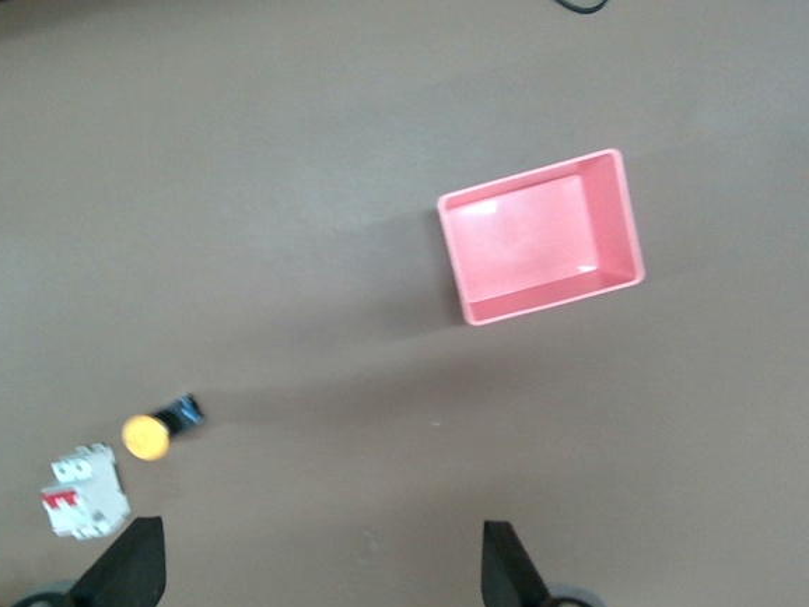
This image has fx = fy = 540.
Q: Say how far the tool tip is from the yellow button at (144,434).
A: 35.6 cm
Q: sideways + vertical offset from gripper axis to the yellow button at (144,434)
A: left by 17.8 cm and down by 5.9 cm
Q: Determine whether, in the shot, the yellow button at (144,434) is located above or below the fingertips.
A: above
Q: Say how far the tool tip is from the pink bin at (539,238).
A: 40.6 cm
